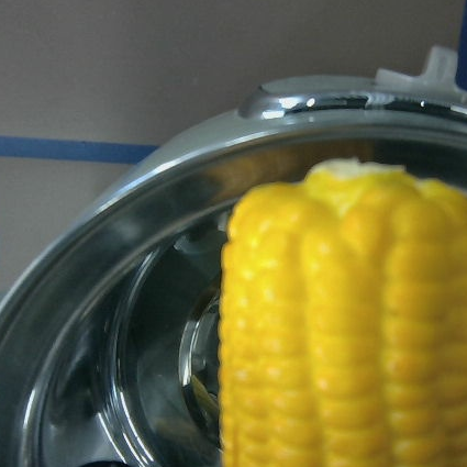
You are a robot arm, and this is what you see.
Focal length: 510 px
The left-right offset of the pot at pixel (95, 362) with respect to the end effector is 8.8 centimetres to the left.
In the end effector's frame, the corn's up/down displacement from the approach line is 5.2 centimetres up.
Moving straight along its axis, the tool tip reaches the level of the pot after 3.9 centimetres.
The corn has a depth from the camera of 9.2 centimetres.
